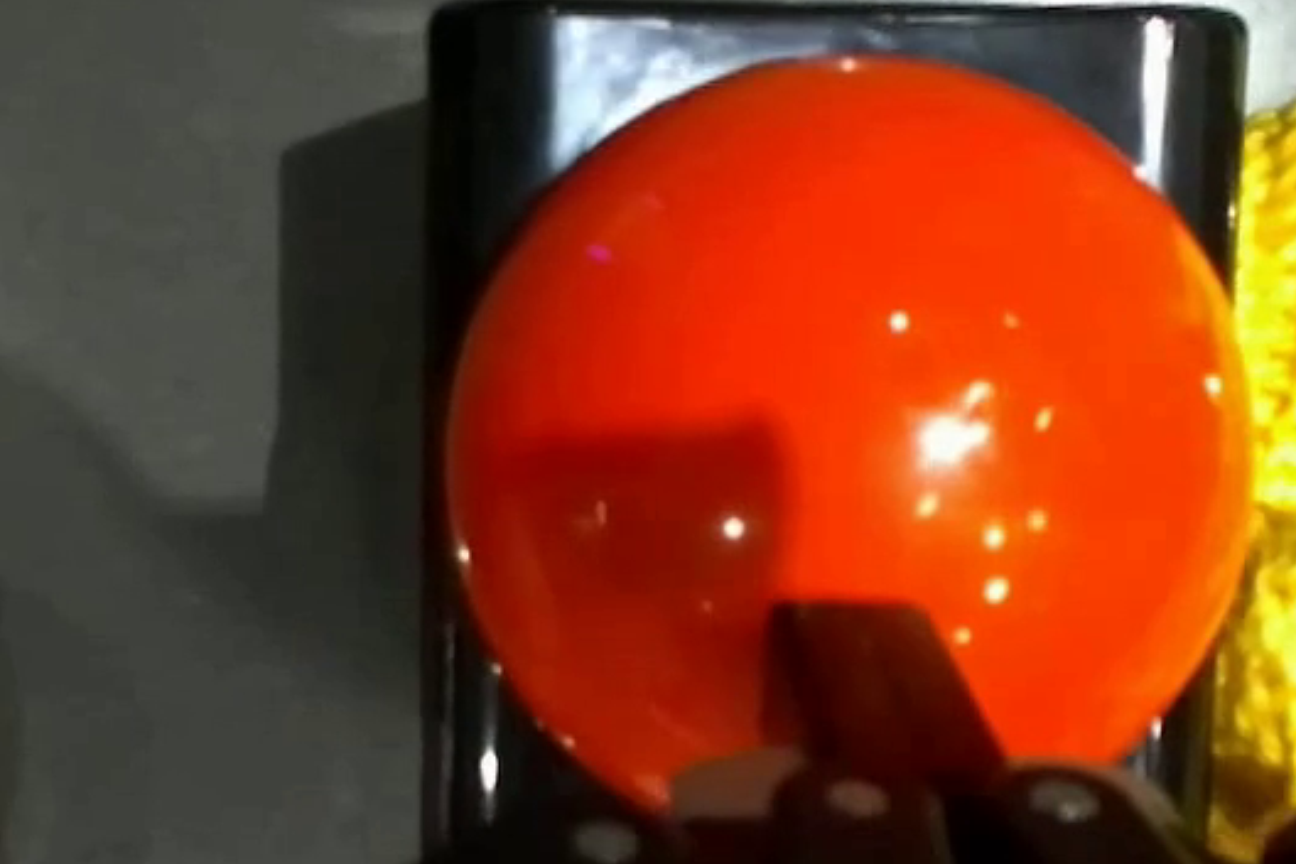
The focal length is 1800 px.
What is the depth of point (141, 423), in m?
0.29
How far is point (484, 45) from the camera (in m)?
0.20
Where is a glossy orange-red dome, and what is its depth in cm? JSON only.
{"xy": [848, 384], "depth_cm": 17.1}
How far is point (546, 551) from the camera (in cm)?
18.3
